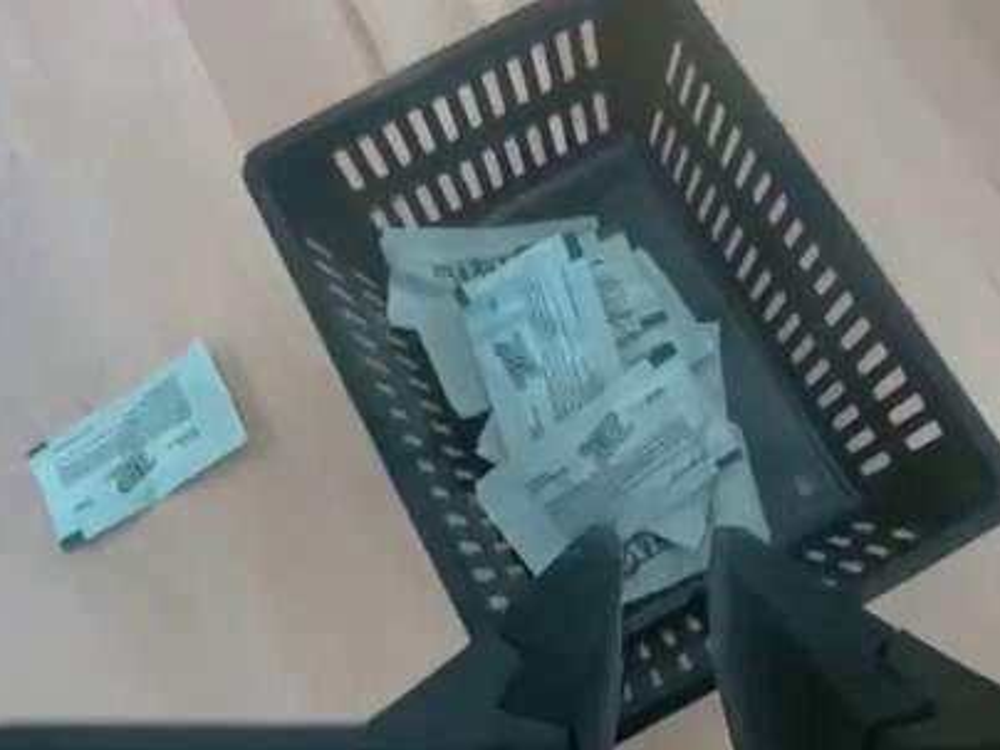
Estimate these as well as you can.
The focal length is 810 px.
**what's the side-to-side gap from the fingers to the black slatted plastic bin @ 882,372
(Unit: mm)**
right by 57 mm

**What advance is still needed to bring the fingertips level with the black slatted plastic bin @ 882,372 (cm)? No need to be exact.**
8 cm

